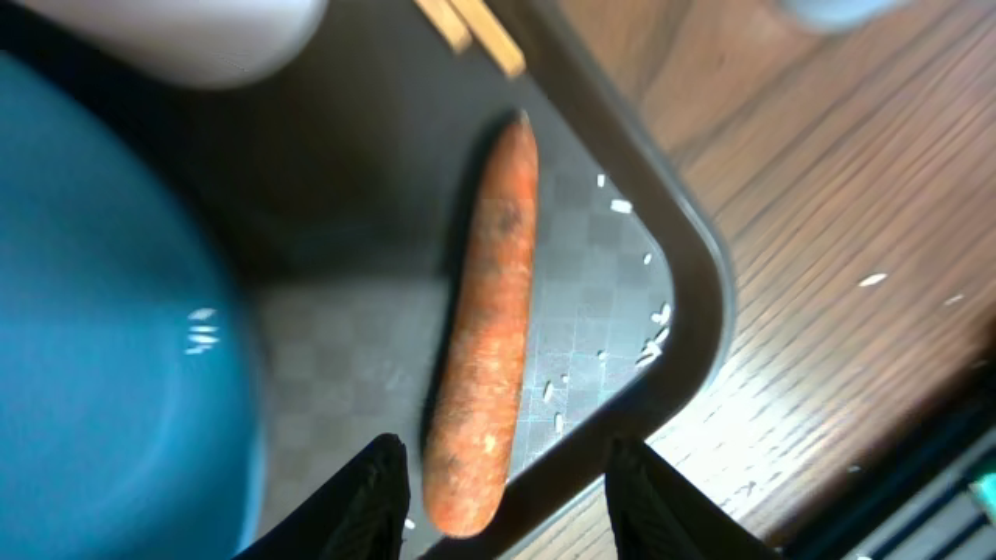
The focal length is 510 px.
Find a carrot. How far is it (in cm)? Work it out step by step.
Position in the image: (472, 430)
Edge pixels: (455, 319), (526, 331)
Size in pixels = sqrt((526 - 455)^2 + (331 - 319)^2) = 72 px
Actual size: about 2.2 cm
Distance = focal length * actual size / size in pixels = 510 * 2.2 / 72 = 15.6 cm
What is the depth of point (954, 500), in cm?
19.0
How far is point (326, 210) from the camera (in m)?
0.156
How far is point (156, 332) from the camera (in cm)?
15.4
